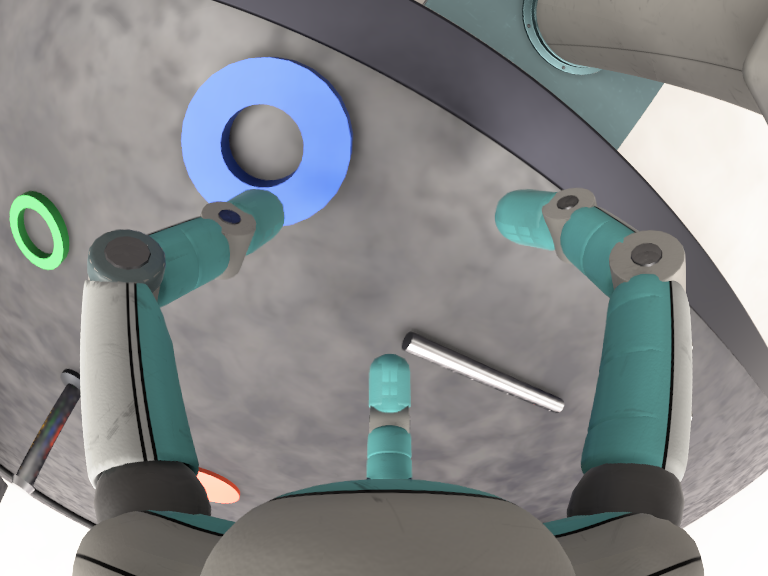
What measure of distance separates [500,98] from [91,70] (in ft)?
0.749

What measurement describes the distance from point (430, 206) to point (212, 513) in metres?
0.574

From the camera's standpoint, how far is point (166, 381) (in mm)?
68

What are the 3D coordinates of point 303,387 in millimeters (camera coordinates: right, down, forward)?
(-64, 79, 293)

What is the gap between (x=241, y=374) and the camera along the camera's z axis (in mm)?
286

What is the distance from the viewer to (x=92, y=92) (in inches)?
6.16

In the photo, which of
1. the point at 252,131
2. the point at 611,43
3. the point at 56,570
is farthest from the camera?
the point at 56,570

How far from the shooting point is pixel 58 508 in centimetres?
64.2

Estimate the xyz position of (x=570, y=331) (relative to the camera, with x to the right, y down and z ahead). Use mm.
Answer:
(138, 32, 259)

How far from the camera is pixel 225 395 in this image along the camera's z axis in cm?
30.3

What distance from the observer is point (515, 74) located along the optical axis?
0.157 m

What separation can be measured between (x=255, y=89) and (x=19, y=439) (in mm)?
775

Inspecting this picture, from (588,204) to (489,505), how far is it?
109 millimetres

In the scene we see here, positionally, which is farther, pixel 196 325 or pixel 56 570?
pixel 56 570

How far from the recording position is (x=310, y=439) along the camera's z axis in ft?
1.109

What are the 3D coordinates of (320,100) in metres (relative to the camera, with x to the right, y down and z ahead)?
(-0.029, -0.087, 0.161)

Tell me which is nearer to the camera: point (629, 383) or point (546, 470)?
point (629, 383)

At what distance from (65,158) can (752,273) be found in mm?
2090

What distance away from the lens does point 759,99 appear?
10.2 centimetres

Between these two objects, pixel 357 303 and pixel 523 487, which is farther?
pixel 523 487

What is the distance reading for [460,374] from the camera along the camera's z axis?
0.265 m

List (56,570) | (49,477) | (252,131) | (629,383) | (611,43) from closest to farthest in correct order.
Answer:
(629,383) → (252,131) → (611,43) → (49,477) → (56,570)

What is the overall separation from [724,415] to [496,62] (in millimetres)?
548
